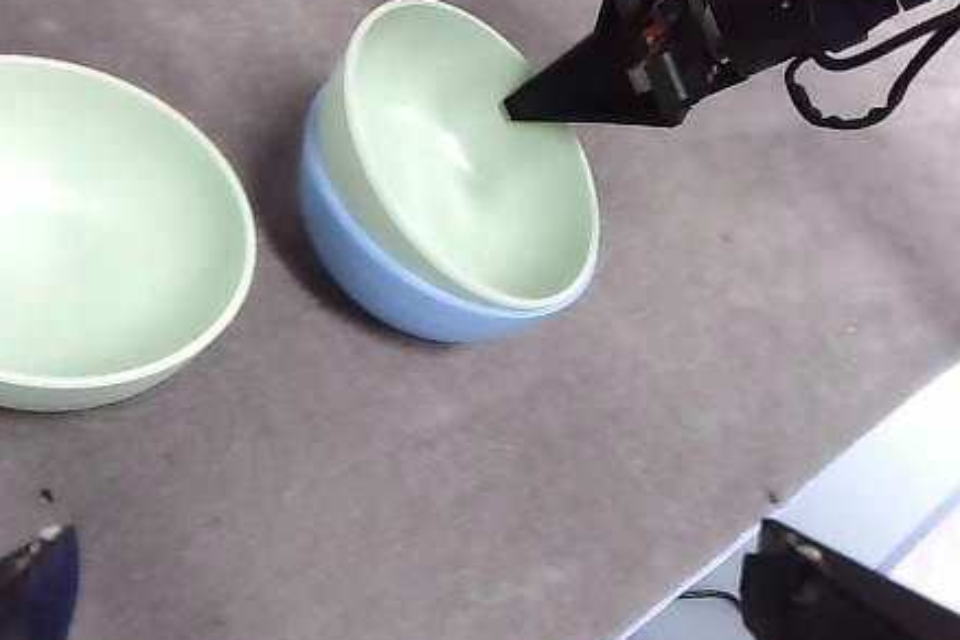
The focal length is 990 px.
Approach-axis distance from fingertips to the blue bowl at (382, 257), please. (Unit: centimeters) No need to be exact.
24
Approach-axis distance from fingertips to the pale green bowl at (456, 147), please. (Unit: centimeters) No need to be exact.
36
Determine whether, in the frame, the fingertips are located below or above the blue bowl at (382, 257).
below
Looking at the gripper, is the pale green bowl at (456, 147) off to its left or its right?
right
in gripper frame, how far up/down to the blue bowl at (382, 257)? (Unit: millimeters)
down: 22
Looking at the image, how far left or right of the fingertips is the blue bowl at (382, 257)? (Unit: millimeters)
left: 13
